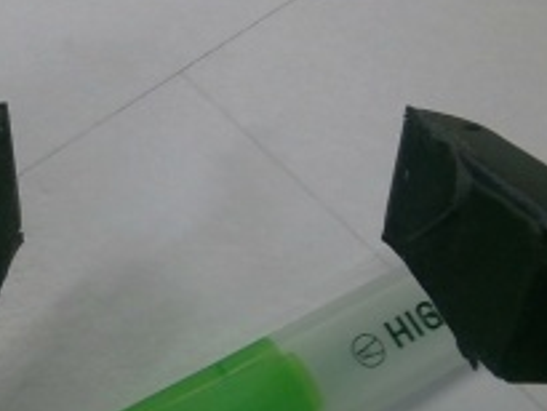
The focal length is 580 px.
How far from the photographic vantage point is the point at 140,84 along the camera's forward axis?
0.553 ft

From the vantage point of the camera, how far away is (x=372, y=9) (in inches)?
7.81

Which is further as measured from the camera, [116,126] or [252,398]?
[116,126]

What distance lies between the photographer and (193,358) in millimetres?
136

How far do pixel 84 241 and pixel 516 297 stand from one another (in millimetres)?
99

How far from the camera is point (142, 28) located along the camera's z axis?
178mm

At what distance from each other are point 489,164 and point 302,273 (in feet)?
0.226

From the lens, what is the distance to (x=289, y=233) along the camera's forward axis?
0.514 ft

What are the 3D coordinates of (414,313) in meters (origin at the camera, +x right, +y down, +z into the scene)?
(0.031, 0.024, 0.138)

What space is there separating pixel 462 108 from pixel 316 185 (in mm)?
54

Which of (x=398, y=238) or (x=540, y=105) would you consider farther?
(x=540, y=105)

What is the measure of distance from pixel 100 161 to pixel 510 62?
13.4 centimetres

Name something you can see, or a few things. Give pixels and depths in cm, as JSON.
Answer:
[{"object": "green highlighter", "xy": [268, 404], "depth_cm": 12.2}]

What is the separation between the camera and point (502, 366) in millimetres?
91

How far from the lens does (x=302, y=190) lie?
6.43 inches

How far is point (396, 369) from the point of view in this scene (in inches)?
5.25

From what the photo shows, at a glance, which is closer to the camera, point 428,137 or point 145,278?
point 428,137

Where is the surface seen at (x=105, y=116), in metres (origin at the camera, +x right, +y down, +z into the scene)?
(-0.048, -0.026, 0.161)
